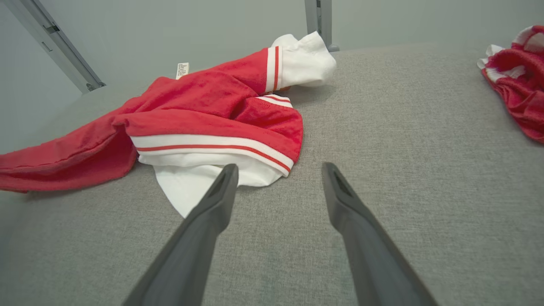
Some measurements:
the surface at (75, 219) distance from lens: 22 cm.
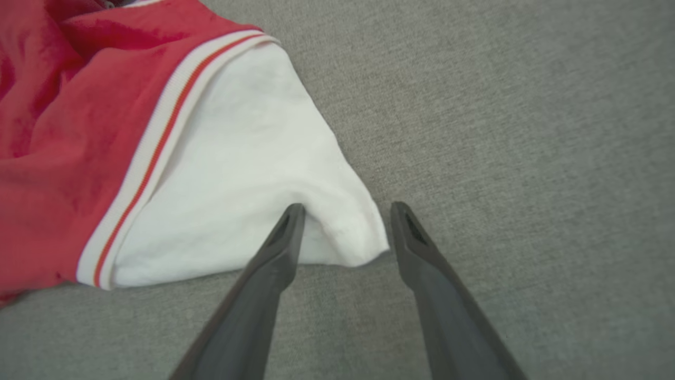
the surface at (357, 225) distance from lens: 10 cm.
